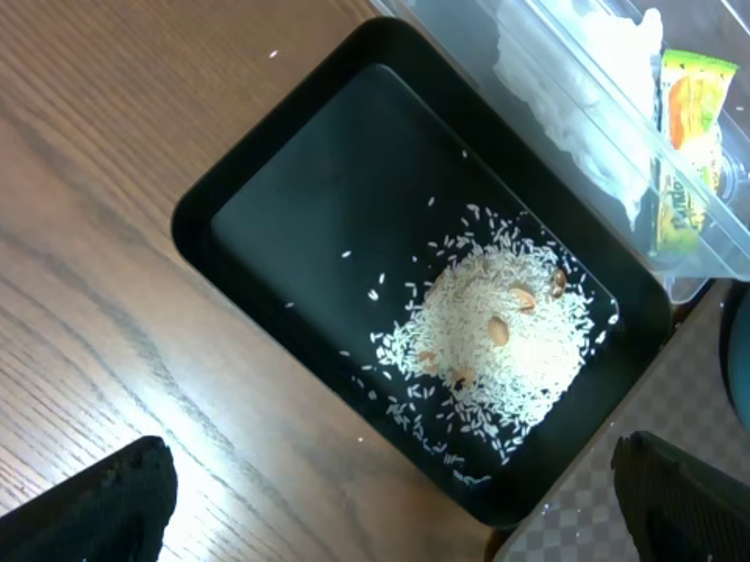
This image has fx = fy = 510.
Q: how much to nudge the hand left or right for the black tray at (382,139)
Use a full sentence.
A: The TCP must translate sideways to align with the black tray, by 6 mm left.
Q: How far should the fingers shift up or down, in the wrist frame, to be in line with the white tissue? Use a full sentence.
A: In the gripper frame, the vertical correction needed to align with the white tissue is 50 mm up.
Q: How far ahead, along the approach direction, is the black tray from the gripper fingers? Use a full sentence.
A: The approach-axis offset between the TCP and the black tray is 268 mm.
